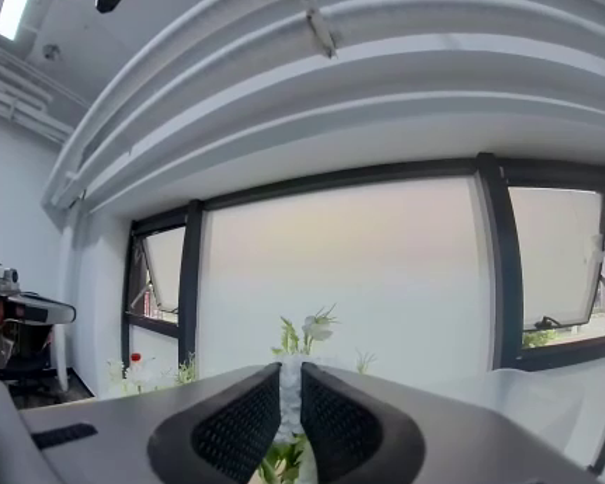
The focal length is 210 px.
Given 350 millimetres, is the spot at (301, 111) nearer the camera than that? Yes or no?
no
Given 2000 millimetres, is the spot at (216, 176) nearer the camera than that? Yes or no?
yes
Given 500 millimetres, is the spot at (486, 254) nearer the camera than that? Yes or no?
no
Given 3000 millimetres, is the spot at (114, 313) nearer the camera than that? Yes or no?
yes
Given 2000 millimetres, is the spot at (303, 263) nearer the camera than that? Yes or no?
yes
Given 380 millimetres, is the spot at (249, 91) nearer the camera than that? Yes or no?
no
